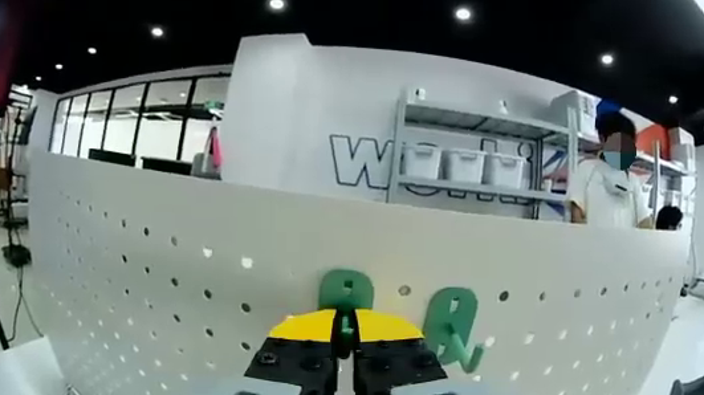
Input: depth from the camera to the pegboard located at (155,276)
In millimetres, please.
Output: Maybe 139mm.
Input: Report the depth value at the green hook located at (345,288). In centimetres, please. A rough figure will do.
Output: Approximately 12cm.
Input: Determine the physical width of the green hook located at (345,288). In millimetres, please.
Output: I'd put it at 25mm.
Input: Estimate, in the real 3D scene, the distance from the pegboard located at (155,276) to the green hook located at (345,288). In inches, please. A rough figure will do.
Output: My estimate is 5in.
